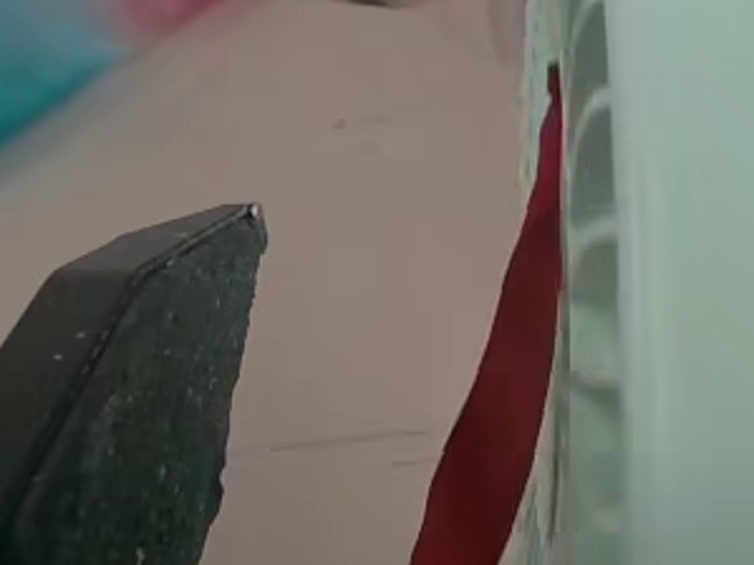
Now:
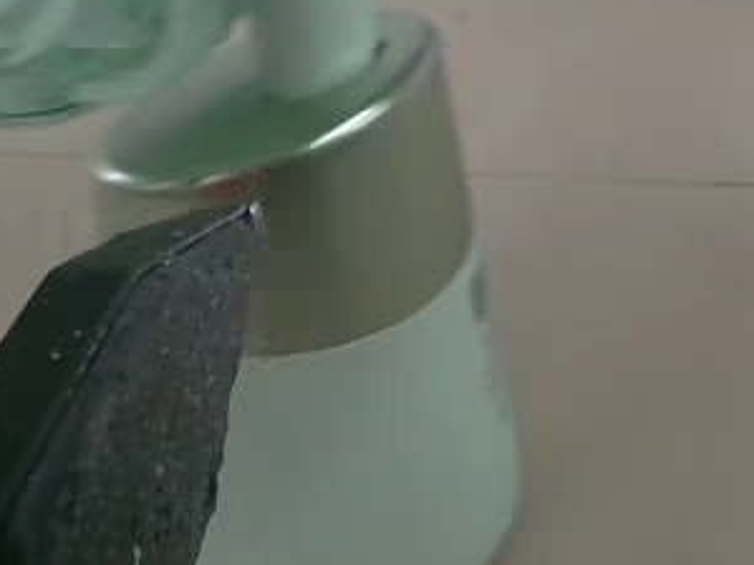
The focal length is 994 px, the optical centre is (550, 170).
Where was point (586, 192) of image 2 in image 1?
out of view
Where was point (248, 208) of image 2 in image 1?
on the gripper
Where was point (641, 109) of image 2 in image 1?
out of view
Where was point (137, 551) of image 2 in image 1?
on the gripper
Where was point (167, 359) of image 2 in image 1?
on the gripper
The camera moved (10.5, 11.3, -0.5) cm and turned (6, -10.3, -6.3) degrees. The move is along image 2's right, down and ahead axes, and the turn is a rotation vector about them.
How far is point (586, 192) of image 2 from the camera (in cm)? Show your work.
In image 1: out of view, so can't triangulate
Depth by eye ≈ 29.8 cm
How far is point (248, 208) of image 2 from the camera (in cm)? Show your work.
In image 1: it moves with the camera, so can't triangulate
Depth by eye ≈ 9.9 cm
